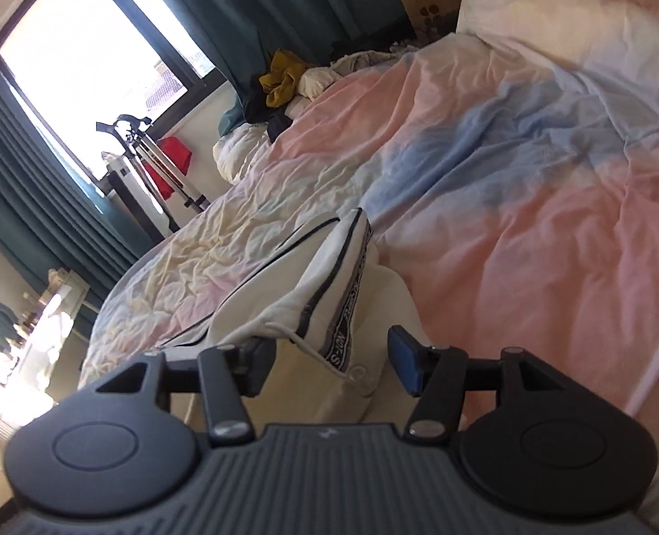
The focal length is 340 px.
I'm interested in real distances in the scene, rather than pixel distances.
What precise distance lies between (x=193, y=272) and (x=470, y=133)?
1.719ft

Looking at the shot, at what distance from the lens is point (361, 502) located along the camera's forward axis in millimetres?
43

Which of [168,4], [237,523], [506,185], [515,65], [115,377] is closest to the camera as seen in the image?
[237,523]

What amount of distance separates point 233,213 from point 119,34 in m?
1.695

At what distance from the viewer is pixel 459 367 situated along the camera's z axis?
0.265 feet

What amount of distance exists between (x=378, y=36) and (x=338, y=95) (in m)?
1.199

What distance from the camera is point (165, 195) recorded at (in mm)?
1531

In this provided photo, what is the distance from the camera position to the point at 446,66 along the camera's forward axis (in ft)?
1.753

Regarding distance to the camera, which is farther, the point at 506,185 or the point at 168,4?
the point at 168,4

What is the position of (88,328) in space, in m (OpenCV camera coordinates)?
(-1.616, 0.428, 1.814)

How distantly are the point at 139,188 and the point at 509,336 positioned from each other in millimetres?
1297

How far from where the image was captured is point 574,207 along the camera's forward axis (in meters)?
0.236

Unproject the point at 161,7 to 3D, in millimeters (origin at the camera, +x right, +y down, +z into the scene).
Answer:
(-931, -1419, 1257)

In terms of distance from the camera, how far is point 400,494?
4.4 cm

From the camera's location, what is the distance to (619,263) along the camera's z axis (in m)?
0.183

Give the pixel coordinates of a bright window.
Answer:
(90,55)

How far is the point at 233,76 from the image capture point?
1.350 meters

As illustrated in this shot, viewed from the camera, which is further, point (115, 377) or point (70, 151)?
point (70, 151)
